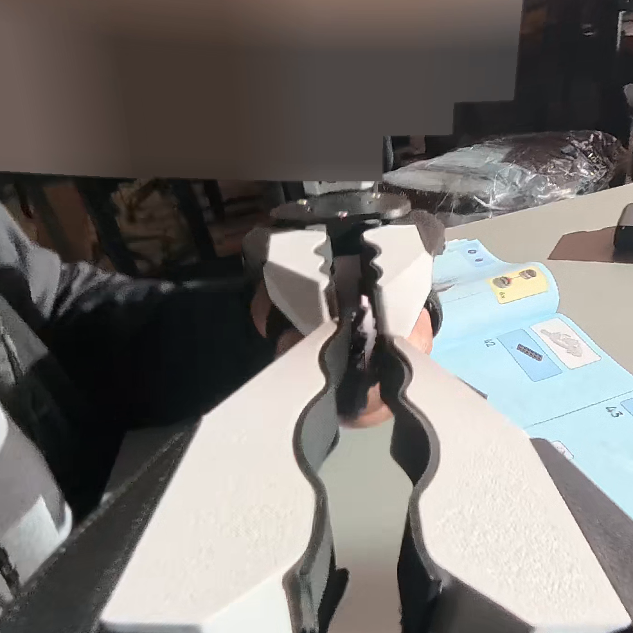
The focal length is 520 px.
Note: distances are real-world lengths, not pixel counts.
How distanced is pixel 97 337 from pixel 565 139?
3.394ft

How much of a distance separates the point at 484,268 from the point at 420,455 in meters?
0.396

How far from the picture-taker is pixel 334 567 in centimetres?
24.2

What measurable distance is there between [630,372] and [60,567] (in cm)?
33.0

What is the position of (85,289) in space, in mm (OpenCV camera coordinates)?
(-168, -16, 415)

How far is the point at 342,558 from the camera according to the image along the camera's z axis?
0.804ft

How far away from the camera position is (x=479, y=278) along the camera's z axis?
393 millimetres

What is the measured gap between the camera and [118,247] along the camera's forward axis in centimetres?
228.3

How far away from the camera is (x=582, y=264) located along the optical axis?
1.420 ft

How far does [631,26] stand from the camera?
4.783ft

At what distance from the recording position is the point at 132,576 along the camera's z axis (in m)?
0.069

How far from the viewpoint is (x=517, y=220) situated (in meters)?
0.542

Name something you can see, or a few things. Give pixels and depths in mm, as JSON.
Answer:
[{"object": "light blue instruction booklet", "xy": [591, 405], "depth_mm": 288}]

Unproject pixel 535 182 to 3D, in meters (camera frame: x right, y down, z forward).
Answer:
(0.402, -0.238, 0.934)
